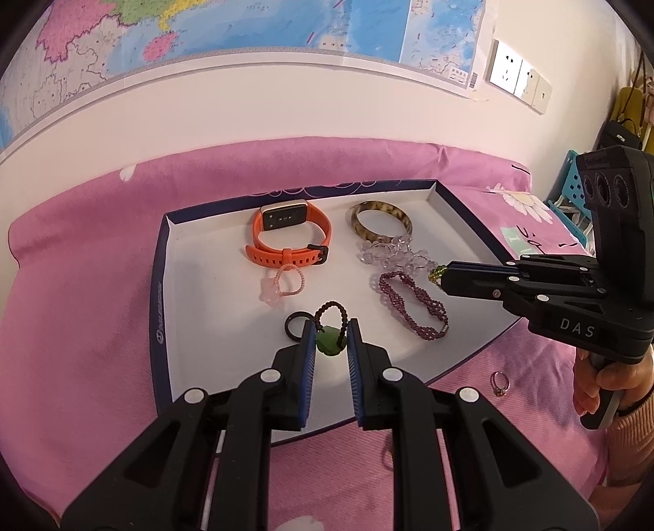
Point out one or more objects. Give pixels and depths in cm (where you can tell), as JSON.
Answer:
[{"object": "shallow white tray", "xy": [196, 261], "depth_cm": 18.6}, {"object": "orange watch", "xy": [285, 239], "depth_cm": 21.5}, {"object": "purple beaded bracelet", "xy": [408, 306]}, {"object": "gold ring", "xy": [500, 384]}, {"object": "mottled bangle", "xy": [382, 222]}, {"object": "black ring", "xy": [296, 324]}]

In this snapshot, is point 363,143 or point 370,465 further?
point 363,143

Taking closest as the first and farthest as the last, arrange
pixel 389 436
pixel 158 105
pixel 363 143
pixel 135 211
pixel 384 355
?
pixel 384 355 → pixel 389 436 → pixel 158 105 → pixel 135 211 → pixel 363 143

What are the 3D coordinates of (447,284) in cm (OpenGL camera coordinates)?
(7.8, -1.4, -15.3)

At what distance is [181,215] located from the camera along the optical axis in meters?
0.187

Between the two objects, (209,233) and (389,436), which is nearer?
(389,436)

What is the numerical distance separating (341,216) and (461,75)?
0.993ft

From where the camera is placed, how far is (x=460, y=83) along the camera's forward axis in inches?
10.58

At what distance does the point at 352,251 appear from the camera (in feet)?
0.708

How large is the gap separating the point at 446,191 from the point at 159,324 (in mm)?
306

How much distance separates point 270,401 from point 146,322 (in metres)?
0.137

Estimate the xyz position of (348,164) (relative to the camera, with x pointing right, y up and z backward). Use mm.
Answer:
(24, 125, -301)

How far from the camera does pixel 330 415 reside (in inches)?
5.00

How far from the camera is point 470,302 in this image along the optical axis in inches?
7.69

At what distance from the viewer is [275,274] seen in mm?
188

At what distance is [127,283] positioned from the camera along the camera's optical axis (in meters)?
0.162

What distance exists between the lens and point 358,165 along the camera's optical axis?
30.5cm

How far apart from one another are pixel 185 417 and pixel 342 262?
0.546ft
